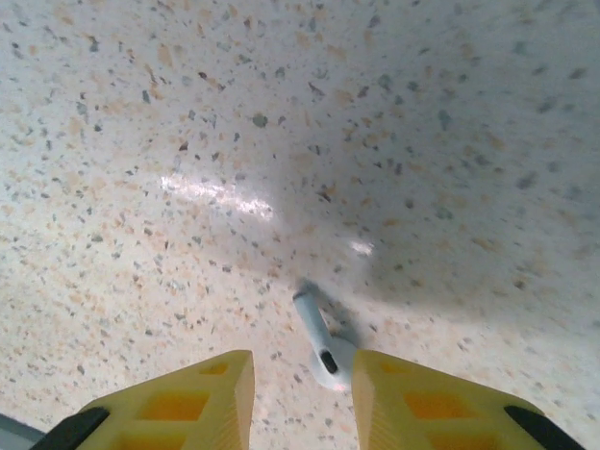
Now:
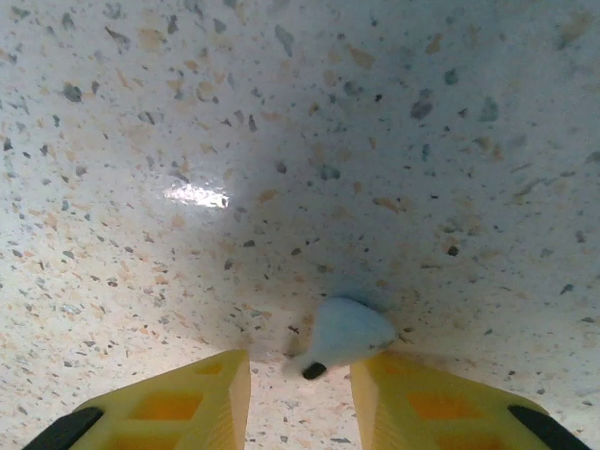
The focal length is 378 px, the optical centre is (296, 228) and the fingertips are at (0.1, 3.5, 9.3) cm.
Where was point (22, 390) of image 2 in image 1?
[90, 351]
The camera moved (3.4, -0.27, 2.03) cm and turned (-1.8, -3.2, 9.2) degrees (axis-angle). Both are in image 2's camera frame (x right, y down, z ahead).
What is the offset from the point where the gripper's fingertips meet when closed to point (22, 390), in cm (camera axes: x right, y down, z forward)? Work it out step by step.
In image 1: (90, 351)
Lens distortion: small
Without the rotation = (90, 351) rotated by (1.8, 3.2, -9.2) degrees = (139, 363)
Disparity in x = 139 - 22 = 117 px
Pixels from centre = 139 - 296 = -157 px
Depth = (focal length * move right - pixels from centre * move ahead) / disparity = (378 * 3.4 - (-157) * 2.03) / 117 = (1285.2 - (-318.71)) / 117 = 1603.91 / 117 = 13.7 cm
Right of the camera: about -10.1 cm
Down from the camera: about 6.0 cm
Offset = (right, down, depth) - fingertips = (-10.1, 6.0, 13.7) - (0.1, 3.5, 9.3) = (-10.2, 2.5, 4.4) cm
Would the fingertips close on that exact spot? no
